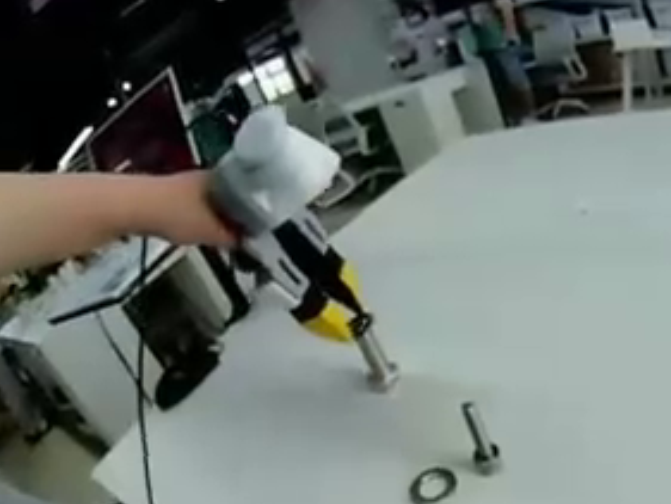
Which of the point at (316, 445) and the point at (411, 139) is at the front, depth-wise? Answer in a sentence.
Comparing how far the point at (316, 445) and the point at (411, 139) are from the camera, the nearer is the point at (316, 445).
What's the z-distance of the point at (662, 192) from the camera? Answer in a sentence.
The depth of the point at (662, 192) is 581 mm.
Please tell me the depth of the point at (667, 435) as seen from the camera. Answer in a sentence.
The z-distance from the camera to the point at (667, 435) is 262 mm.
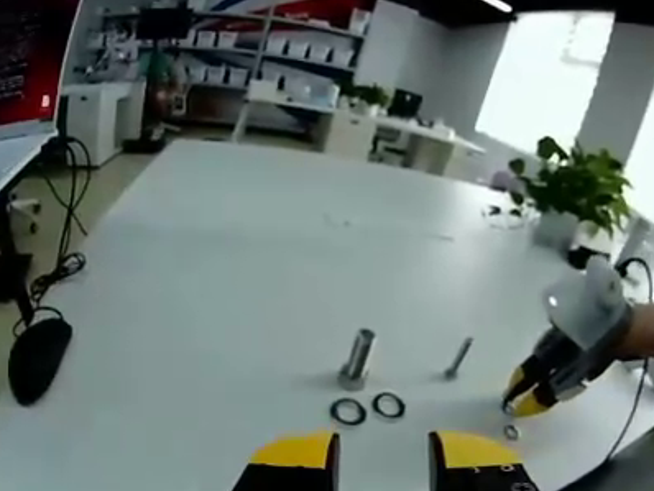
Which of the point at (267, 388) and the point at (559, 188) is at the front, depth-wise? Answer in a sentence.
Comparing how far the point at (267, 388) and the point at (559, 188) are from the camera, the nearer is the point at (267, 388).
What's the z-distance of the point at (525, 219) from the camera? Answer in a sentence.
The depth of the point at (525, 219) is 1108 mm.
Please tell me the depth of the point at (488, 404) as seen from the camera. Answer in a sentence.
The z-distance from the camera to the point at (488, 404) is 343 mm.
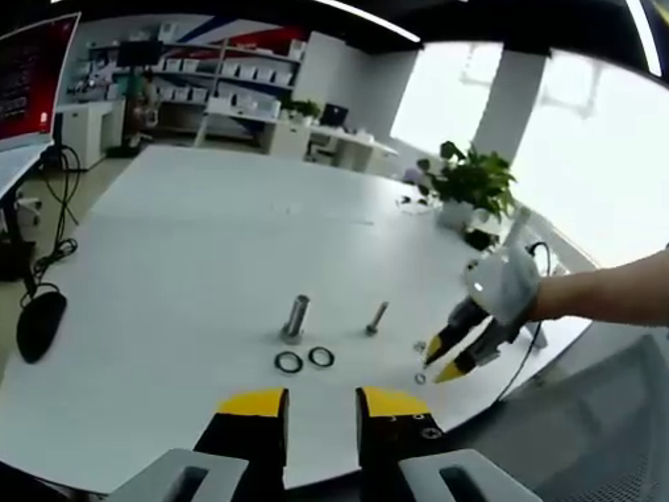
Which of the point at (358, 177) and the point at (519, 173) is at the front, depth-wise? Answer in a sentence.
Comparing how far the point at (358, 177) and the point at (519, 173) are from the camera, the nearer is the point at (358, 177).
What's the z-distance of the point at (339, 478) from the camera? Answer in a sentence.
The depth of the point at (339, 478) is 209 mm.
Please tell me the depth of the point at (482, 359) as seen from the camera. Answer in a sentence.
The z-distance from the camera to the point at (482, 359) is 288 mm.
